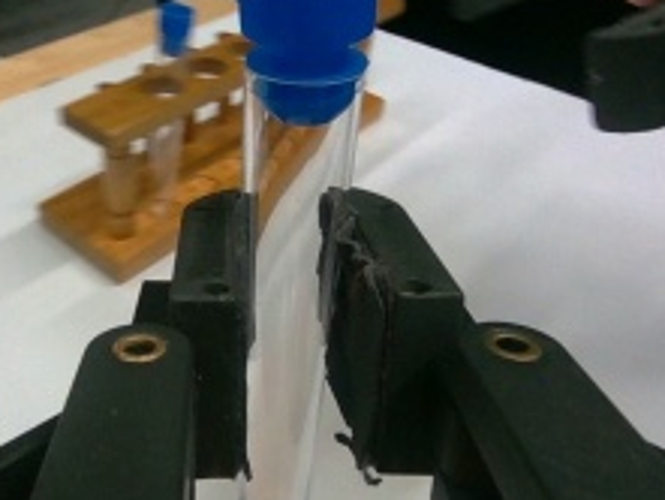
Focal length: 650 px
Prompt: What's the depth to the point at (19, 25), in inches? Roughly is fine.
Response: 75

Prompt: I'm trying to tell which is farther from the camera, the point at (413, 311) or the point at (437, 155).
Response: point at (437, 155)

Prompt: The point at (555, 185) and the point at (582, 399): which one is nearer to the camera?
Response: point at (582, 399)

